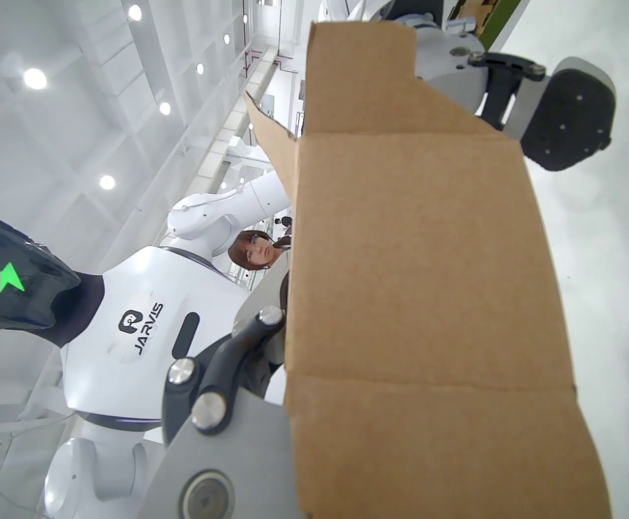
Q: Which is nearer to the camera, would you say: pixel (388,239) or pixel (84,201)?
A: Pixel (388,239).
Q: I need to know which is nearer the camera, pixel (440,251) or pixel (282,52).
A: Pixel (440,251).
Q: which is nearer, pixel (289,32) or pixel (471,243)
A: Pixel (471,243).
